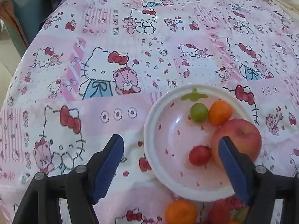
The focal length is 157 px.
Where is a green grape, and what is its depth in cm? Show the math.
Pixel: (198, 112)
Endpoints: (198, 102), (198, 123)
Size in pixels = 123 - 102 = 21 px
Physical size ≈ 3.4 cm
Distance from the camera = focal length × physical size / size in pixels = 157 × 3.4 / 21 = 25.4 cm
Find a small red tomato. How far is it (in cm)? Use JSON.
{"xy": [199, 155], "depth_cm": 21.3}
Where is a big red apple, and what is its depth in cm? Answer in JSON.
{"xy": [242, 137], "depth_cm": 18.8}
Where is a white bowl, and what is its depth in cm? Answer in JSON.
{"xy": [150, 137], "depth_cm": 22.0}
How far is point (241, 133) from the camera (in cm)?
19.2
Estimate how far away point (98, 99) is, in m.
0.233
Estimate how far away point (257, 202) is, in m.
0.048
